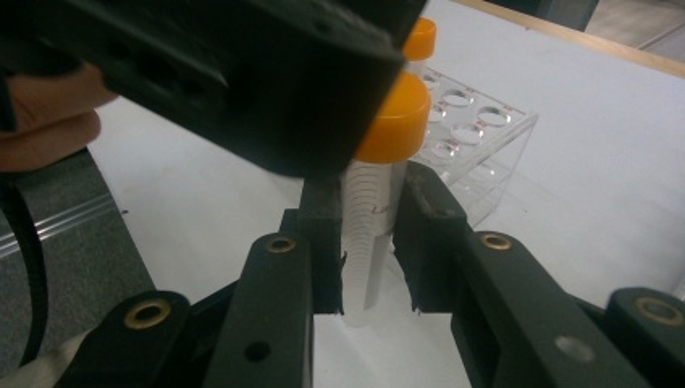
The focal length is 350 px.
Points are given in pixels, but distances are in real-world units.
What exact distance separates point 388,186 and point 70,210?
4.301 ft

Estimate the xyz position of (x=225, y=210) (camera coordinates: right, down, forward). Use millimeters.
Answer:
(-78, 11, 235)

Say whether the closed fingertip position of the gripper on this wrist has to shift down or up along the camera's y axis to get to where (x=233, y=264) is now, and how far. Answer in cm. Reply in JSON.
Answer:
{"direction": "down", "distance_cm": 3.5}

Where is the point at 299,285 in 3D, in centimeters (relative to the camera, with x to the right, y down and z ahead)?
(-0.7, 1.6, 6.0)

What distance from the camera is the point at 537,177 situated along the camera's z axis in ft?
0.84

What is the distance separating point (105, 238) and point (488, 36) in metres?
1.09

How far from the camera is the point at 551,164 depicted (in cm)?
26.7

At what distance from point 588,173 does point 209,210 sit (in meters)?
0.27

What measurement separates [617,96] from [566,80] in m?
0.05

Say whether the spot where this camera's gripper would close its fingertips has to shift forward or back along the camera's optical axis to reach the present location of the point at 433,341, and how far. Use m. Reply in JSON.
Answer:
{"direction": "forward", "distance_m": 0.062}

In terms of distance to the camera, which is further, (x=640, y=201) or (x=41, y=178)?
(x=41, y=178)

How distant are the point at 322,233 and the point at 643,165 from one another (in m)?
0.30

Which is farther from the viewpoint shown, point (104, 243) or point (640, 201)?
point (104, 243)

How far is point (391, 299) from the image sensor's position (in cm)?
19.0

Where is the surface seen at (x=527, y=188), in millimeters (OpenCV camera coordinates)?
(132, -4, 248)

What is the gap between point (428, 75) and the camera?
0.22 m

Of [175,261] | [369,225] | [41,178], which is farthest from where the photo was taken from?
[41,178]

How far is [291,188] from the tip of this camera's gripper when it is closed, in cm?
14.3

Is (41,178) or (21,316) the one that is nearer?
(21,316)

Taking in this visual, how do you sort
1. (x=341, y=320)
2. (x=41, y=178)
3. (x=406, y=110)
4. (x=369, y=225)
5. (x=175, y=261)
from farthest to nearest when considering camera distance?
(x=41, y=178) > (x=175, y=261) > (x=341, y=320) > (x=369, y=225) > (x=406, y=110)

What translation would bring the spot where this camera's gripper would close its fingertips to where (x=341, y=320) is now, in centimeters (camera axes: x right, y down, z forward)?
(-0.9, 5.9, 6.9)

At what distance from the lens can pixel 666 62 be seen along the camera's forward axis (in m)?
0.42

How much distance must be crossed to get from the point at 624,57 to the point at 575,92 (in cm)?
17.1

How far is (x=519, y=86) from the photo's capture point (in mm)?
345

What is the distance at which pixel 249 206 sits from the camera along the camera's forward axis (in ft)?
0.78

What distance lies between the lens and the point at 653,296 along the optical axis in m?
0.06

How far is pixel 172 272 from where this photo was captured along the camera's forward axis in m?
0.20
